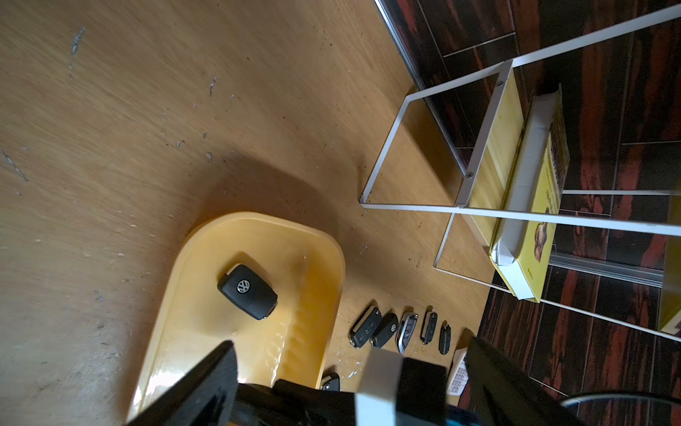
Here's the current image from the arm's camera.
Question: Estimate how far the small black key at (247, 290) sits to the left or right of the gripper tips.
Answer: 4.3 in to the left.

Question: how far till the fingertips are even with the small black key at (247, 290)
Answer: 5.1 in.

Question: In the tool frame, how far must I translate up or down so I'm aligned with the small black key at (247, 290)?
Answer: 3.7 in down.

